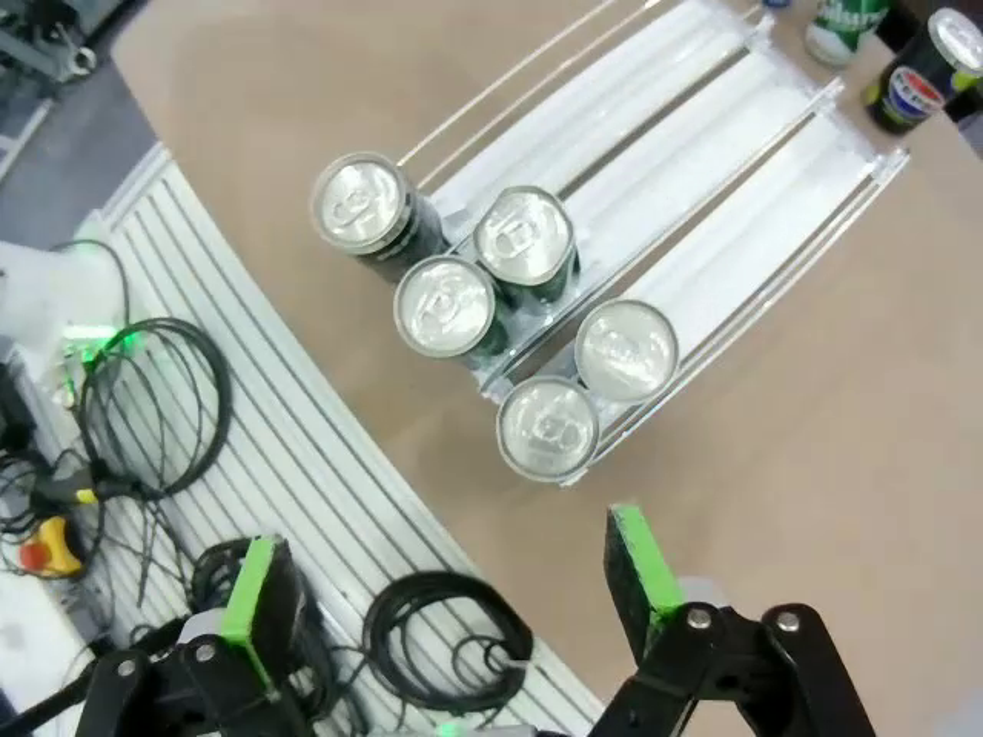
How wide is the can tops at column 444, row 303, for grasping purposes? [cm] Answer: 5.4 cm
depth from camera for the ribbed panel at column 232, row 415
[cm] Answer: 60.0 cm
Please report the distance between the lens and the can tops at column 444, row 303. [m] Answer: 0.275 m
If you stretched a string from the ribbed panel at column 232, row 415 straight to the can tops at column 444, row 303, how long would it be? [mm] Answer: 435 mm
